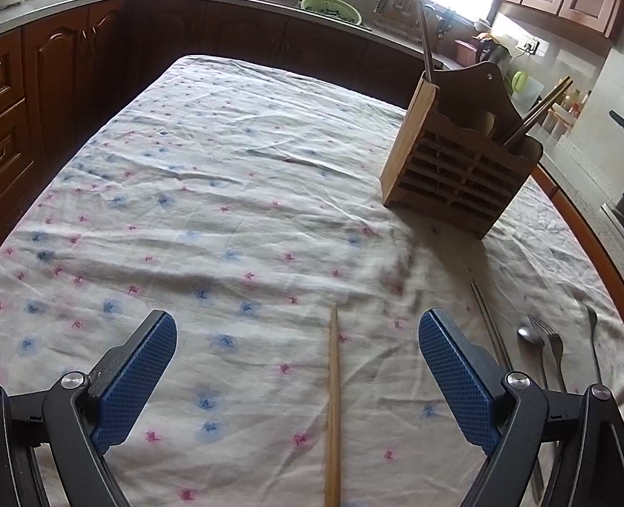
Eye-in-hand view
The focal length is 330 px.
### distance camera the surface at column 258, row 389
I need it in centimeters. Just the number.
18.2

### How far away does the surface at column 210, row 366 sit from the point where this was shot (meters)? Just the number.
0.182

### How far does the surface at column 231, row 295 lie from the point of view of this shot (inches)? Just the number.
8.7

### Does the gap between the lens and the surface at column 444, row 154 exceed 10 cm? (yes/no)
Yes.

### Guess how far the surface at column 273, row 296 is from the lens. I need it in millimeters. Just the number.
231

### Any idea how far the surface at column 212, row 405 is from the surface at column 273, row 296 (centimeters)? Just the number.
8.9

